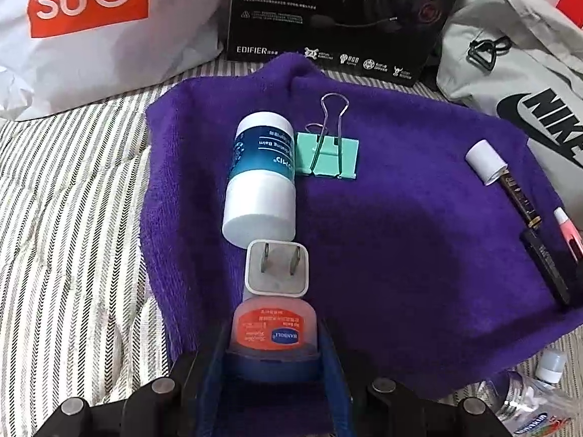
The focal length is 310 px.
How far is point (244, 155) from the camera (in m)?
0.155
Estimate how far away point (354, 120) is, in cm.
21.9
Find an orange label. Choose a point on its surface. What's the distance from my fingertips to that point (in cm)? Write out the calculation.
Where the fingertips would meet: pixel (271, 329), depth: about 13.1 cm
Orange label: pixel (266, 329), depth: about 10.9 cm
Ahead = object depth - fingertip depth = 10.9 - 13.1 = -2.2 cm
Right of the fingertips: about -0.2 cm
Down from the fingertips: about -0.5 cm
Distance = sqrt(ahead^2 + right^2 + down^2) = sqrt((-2.2)^2 + (-0.2)^2 + (-0.5)^2) = 2.3 cm
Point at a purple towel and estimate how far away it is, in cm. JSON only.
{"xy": [425, 272], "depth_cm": 17.4}
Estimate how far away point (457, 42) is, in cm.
23.5
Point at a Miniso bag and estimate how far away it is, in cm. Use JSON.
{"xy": [135, 0], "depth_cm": 13.3}
